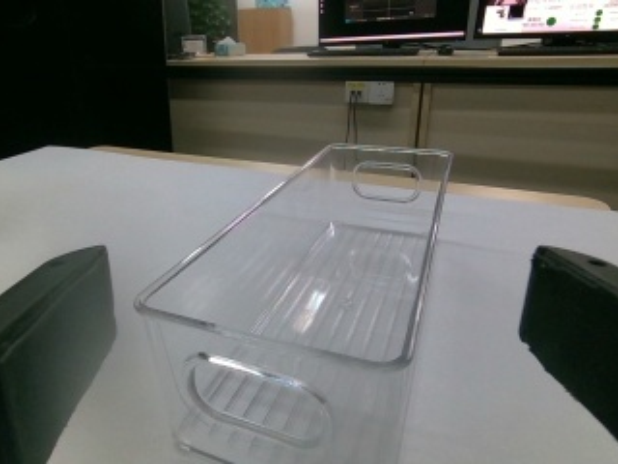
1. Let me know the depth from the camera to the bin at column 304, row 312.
~10.6 in
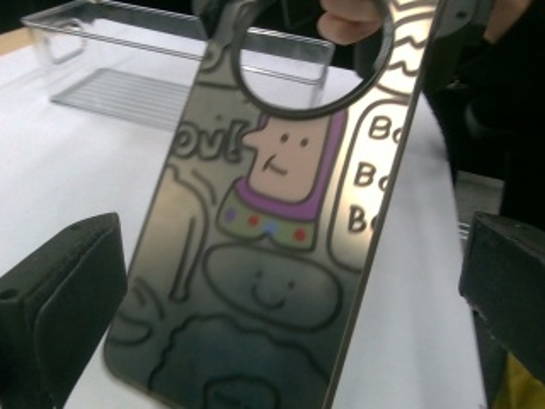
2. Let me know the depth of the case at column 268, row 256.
~4.6 in
